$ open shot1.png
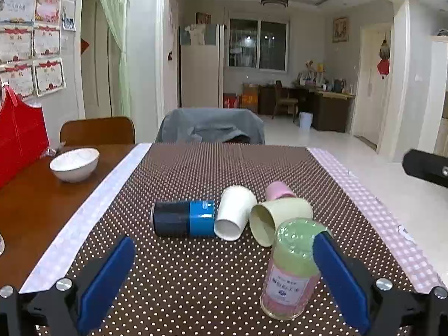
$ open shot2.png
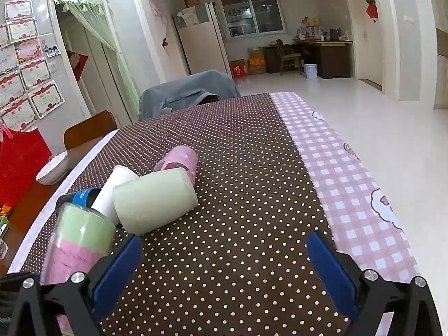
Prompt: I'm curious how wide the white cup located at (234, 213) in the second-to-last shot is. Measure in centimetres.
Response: 6.1

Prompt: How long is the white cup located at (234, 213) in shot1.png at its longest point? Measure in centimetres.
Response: 10.8

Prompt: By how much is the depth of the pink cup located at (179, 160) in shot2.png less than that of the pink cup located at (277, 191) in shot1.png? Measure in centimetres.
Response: 16.5

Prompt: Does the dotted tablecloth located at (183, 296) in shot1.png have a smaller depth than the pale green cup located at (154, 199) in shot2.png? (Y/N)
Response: N.

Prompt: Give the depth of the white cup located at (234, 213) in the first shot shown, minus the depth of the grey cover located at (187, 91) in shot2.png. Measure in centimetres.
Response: -50.1

